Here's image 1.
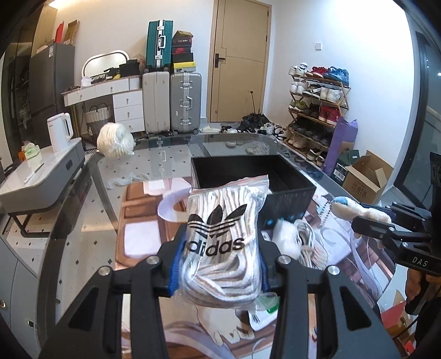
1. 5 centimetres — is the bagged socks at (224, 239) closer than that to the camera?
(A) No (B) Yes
A
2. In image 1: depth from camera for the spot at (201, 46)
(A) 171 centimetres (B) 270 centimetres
A
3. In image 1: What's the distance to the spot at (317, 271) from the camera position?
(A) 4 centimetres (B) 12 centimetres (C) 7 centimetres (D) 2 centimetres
C
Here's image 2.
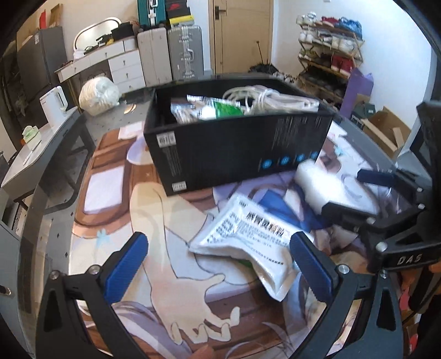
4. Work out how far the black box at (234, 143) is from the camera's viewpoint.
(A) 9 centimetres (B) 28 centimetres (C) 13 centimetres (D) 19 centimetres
C
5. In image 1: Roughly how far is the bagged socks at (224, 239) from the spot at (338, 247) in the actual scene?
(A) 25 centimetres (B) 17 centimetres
A
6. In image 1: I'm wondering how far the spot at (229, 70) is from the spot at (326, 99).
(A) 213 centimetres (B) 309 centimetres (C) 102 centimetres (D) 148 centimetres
D
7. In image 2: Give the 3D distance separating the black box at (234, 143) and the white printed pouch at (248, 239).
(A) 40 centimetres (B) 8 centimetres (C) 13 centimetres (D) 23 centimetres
B
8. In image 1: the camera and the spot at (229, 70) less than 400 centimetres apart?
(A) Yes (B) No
A
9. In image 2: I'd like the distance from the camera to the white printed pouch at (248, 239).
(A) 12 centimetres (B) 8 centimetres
A
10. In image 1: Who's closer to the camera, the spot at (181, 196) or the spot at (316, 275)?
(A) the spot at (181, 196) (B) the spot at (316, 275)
B
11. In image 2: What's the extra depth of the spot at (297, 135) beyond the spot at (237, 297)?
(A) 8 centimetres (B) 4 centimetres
B
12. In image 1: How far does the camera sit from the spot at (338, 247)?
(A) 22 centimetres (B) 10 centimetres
A
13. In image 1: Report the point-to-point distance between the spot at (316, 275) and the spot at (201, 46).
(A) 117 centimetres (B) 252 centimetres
B
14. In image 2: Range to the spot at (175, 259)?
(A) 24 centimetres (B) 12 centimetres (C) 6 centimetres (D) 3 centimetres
B
